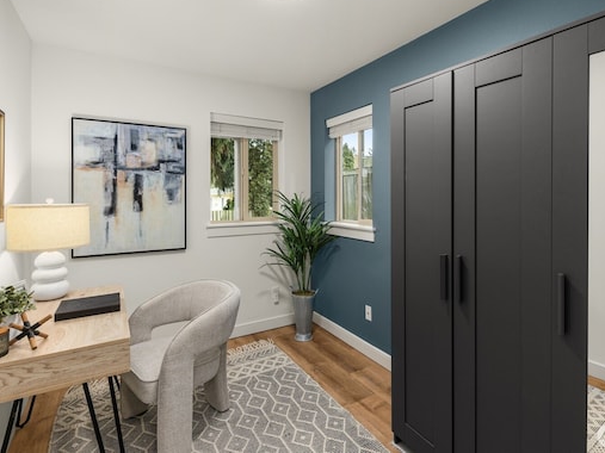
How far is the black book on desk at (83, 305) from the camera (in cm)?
191.0
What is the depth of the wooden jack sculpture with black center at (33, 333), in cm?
146.7
